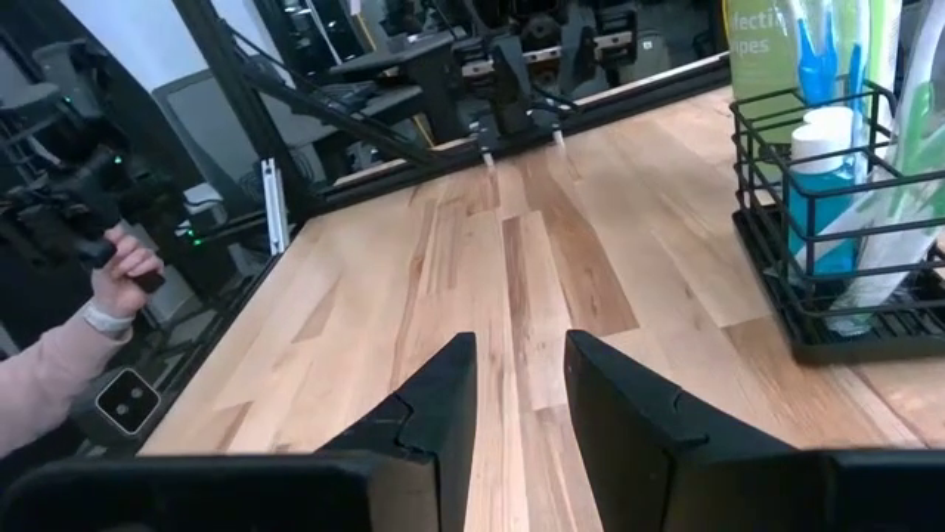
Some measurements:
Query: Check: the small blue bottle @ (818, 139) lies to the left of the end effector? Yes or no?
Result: No.
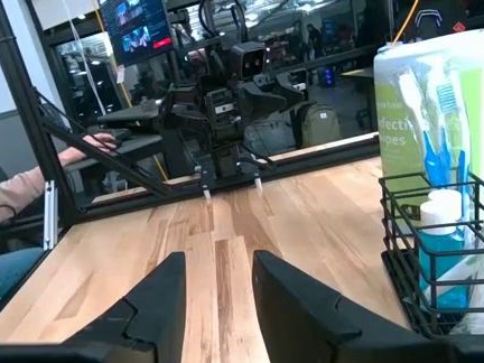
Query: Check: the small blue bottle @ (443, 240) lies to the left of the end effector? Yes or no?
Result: No.
